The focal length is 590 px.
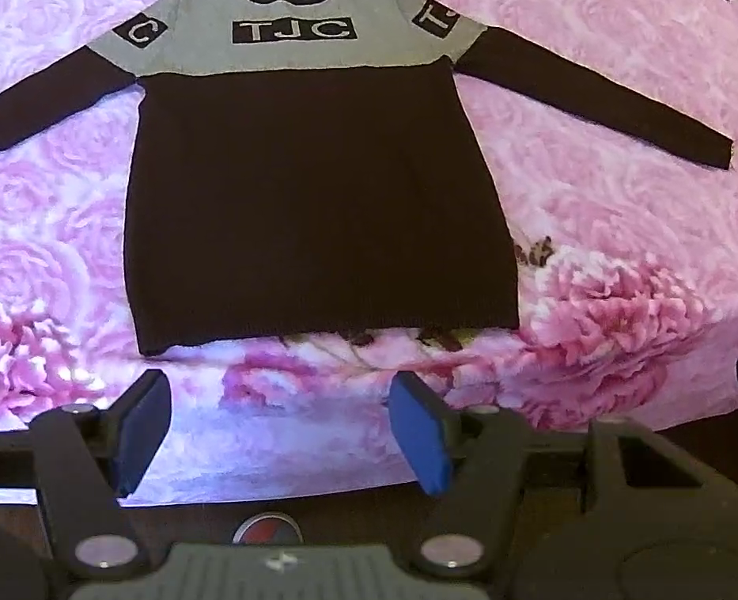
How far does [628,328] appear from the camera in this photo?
558 millimetres

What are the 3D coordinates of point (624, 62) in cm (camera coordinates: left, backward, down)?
(-38.2, -75.9, -32.9)

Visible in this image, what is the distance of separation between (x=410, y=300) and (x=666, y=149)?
0.42 m

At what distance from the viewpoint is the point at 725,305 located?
0.58m

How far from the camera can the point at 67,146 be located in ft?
1.95

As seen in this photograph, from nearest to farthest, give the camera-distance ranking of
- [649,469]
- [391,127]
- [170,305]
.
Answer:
[649,469] → [170,305] → [391,127]

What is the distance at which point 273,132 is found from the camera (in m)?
0.60

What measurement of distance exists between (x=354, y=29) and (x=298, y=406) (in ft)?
1.58

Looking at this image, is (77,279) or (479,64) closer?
(77,279)

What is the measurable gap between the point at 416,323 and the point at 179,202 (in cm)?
25.1

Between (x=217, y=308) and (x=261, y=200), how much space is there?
123mm

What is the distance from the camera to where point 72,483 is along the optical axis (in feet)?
0.24

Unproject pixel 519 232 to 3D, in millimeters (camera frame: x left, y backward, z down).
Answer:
(-151, -580, -64)

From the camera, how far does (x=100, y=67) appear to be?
25.77 inches

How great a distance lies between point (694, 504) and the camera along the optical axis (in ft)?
0.23

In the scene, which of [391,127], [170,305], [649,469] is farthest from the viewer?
[391,127]

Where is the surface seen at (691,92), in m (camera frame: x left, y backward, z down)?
(-0.493, -0.754, -0.290)

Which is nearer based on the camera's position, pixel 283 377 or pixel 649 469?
pixel 649 469

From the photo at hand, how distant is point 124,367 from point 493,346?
31.9cm

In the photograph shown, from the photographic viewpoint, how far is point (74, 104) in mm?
624

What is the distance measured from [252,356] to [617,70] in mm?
636

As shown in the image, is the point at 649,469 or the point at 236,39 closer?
the point at 649,469

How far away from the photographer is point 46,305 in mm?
492
